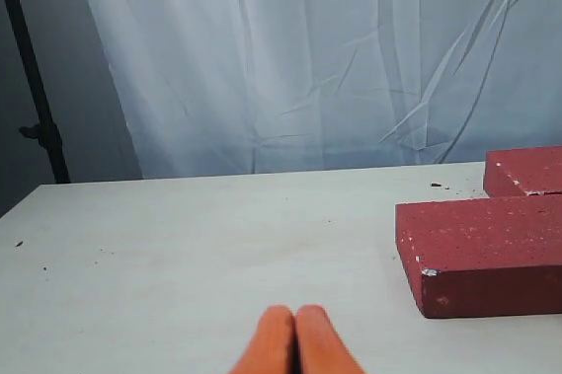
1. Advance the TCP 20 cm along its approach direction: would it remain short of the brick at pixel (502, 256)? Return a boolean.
True
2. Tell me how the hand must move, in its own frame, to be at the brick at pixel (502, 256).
Shift 17.0 cm right, 9.8 cm down and 25.7 cm forward.
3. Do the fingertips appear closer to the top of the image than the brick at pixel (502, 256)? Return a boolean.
False.
